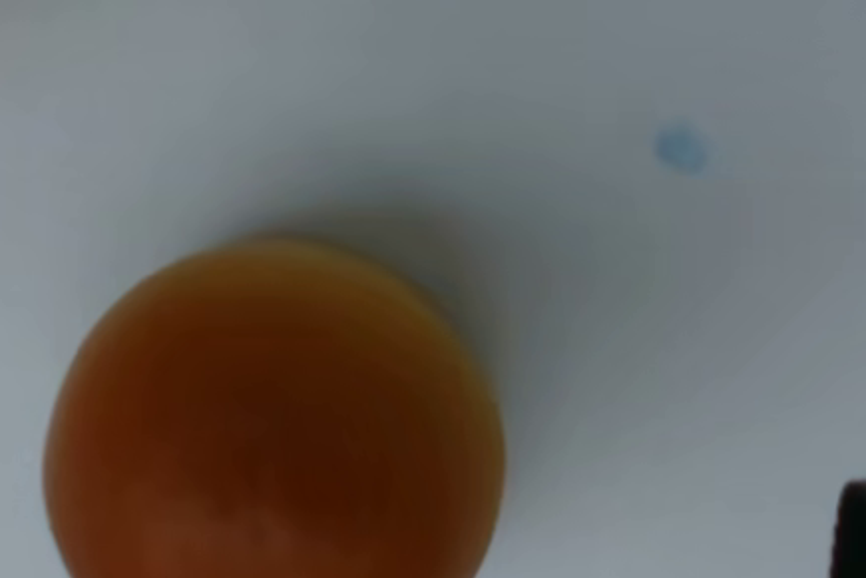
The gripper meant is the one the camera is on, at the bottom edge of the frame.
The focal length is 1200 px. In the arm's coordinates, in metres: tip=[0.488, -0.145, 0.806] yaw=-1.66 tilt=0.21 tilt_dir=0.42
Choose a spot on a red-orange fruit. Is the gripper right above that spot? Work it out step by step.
Red-orange fruit: at (277, 447)
Going straight down, the gripper lands at: (396, 413)
Offset right in the picture: about -0.016 m
Offset up in the picture: about -0.002 m
Picture right, in the arm's axes = (cos(yaw), sin(yaw)) = (cos(-1.66), sin(-1.66)) = (-0.089, -0.996)
Picture up, in the arm's axes = (-sin(yaw), cos(yaw)) = (0.996, -0.089)
Move = offset right * picture right + offset up * picture up = -0.016 * (-0.089, -0.996) + (-0.002) * (0.996, -0.089) = (-0.001, 0.016) m
New position = tip + move = (0.488, -0.145) + (-0.001, 0.016) = (0.487, -0.129) m
Distance to move = sqrt((-0.001)^2 + 0.016^2) = 0.016 m
Lined up (within 0.02 m)? 0.016 < 0.02, so yes
